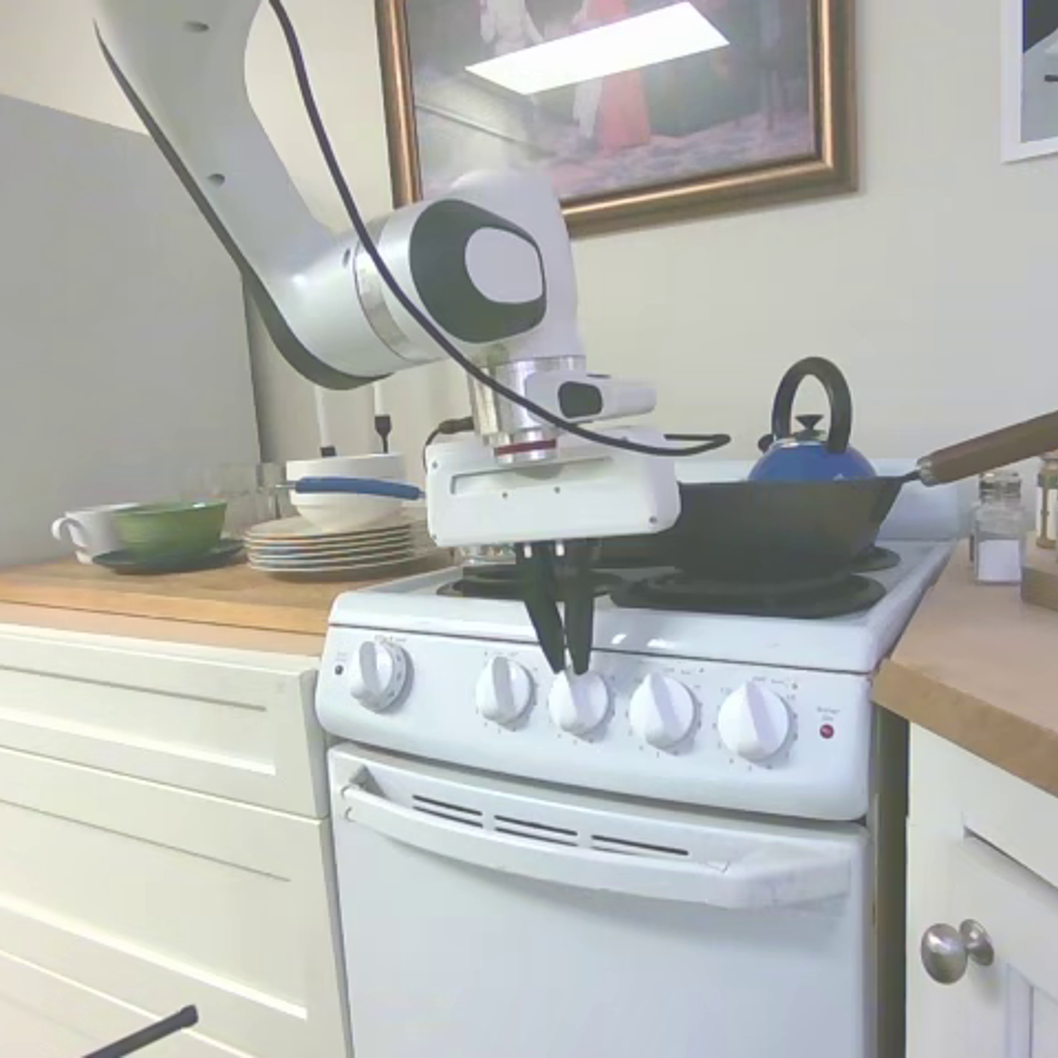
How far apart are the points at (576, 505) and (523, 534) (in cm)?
5.0
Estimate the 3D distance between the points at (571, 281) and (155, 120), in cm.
26.2
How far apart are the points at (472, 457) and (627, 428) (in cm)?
13.2
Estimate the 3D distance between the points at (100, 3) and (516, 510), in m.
0.365
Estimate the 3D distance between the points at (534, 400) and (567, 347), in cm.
4.7
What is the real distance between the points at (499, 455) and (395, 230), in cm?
17.1
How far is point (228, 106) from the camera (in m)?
0.503
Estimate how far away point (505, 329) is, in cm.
53.7
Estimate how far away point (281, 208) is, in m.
0.546
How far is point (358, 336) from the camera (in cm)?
53.6
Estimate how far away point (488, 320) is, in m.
0.519
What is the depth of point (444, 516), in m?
0.660
